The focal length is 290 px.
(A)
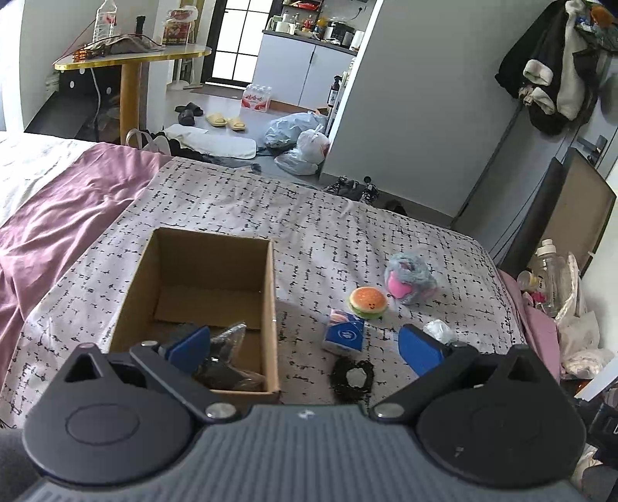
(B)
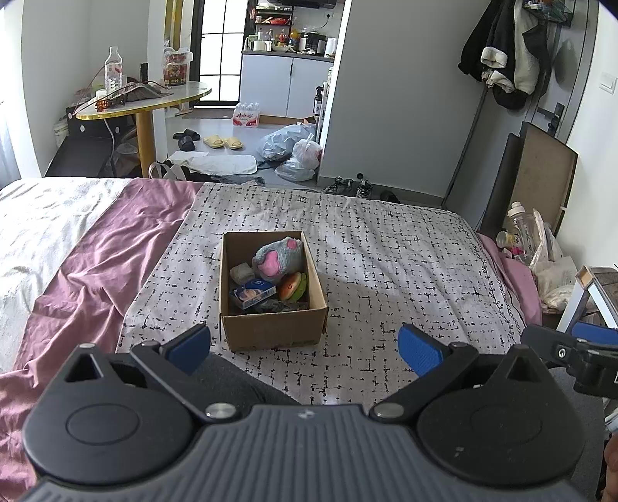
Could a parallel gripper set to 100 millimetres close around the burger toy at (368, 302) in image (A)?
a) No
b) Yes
b
